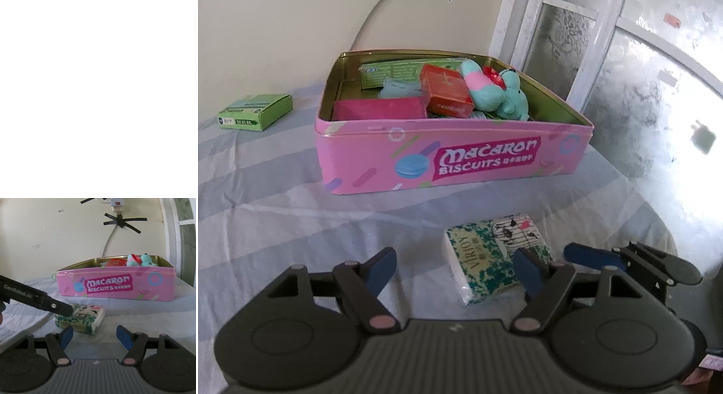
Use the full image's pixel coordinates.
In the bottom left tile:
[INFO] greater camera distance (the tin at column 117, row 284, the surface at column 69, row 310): The tin at column 117, row 284.
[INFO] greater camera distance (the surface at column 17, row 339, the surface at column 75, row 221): The surface at column 75, row 221.
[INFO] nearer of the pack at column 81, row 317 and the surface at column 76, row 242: The pack at column 81, row 317.
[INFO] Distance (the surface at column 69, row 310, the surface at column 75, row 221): 58 centimeters.
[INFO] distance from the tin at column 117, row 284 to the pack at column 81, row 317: 11 centimeters.
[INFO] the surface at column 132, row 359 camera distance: 6 centimeters.
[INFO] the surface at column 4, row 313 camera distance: 28 centimeters.
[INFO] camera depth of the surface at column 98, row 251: 58 centimeters.
